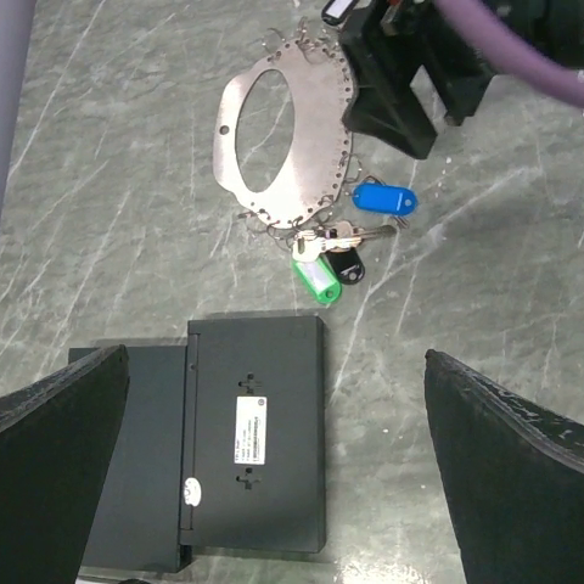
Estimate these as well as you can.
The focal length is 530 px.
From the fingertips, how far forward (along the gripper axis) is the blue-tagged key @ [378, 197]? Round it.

23 centimetres

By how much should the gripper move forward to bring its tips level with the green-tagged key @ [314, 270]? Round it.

19 centimetres

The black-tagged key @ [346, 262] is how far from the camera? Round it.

40 centimetres

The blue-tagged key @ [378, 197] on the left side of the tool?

no

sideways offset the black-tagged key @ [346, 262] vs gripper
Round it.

right by 4 centimetres

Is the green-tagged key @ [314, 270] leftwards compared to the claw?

no

